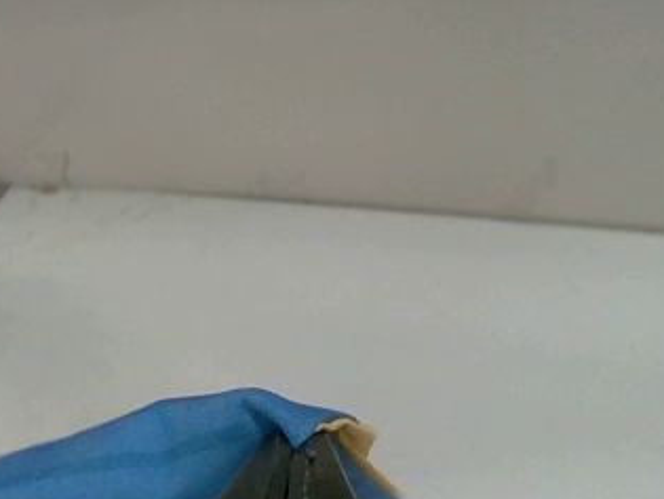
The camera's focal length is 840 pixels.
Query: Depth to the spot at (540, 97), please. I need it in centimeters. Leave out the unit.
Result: 59.8
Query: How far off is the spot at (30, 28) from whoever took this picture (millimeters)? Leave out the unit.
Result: 732
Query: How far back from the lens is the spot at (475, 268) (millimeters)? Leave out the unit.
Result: 663
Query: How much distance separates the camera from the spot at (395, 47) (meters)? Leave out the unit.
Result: 0.610
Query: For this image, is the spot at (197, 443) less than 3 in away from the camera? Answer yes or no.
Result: No
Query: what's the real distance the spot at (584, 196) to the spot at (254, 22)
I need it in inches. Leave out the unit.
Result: 11.2
